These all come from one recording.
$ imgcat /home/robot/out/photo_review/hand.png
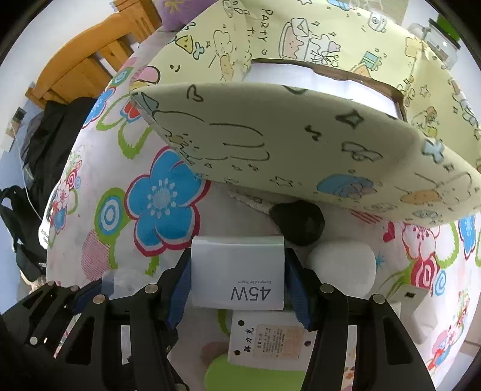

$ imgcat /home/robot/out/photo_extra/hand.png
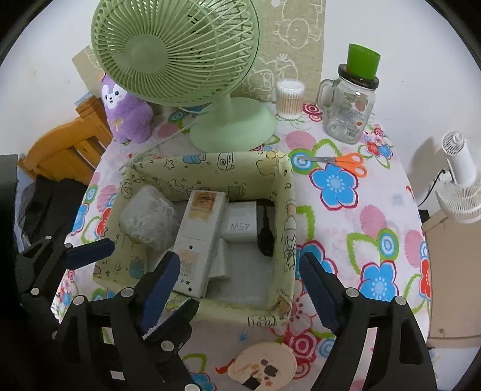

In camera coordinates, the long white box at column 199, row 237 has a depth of 19.4 cm.
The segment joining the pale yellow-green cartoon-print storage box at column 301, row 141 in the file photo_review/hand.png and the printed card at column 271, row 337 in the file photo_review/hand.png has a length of 11.0 cm.
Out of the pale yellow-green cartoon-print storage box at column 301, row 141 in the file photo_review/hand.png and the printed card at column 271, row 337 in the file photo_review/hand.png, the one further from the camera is the printed card.
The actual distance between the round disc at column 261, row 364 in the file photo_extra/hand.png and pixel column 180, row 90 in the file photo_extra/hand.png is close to 33.4 cm.
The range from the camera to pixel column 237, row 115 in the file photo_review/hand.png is 5.4 cm.
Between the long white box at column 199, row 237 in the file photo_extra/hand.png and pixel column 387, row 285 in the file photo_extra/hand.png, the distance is 26.2 cm.
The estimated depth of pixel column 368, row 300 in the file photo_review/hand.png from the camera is 6.5 cm.
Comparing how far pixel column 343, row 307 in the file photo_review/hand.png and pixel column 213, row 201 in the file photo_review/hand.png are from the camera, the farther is pixel column 213, row 201 in the file photo_review/hand.png.
